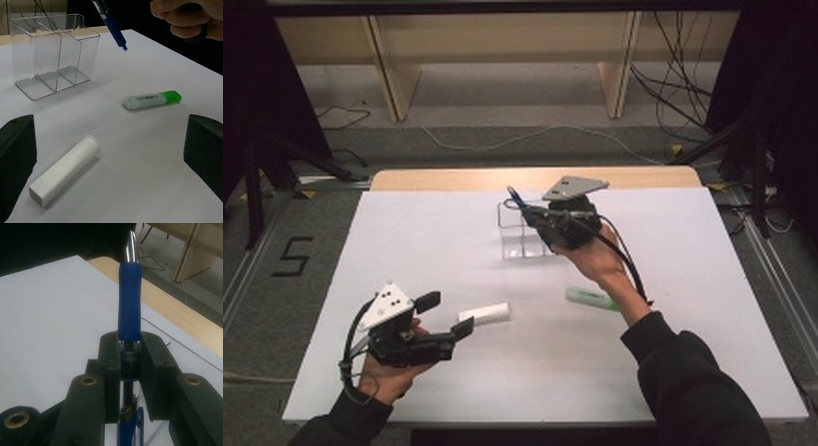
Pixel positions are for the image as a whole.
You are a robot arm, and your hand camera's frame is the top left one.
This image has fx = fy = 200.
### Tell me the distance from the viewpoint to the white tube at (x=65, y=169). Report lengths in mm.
204

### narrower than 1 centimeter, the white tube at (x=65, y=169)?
no

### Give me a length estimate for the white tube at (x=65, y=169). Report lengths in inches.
3.5

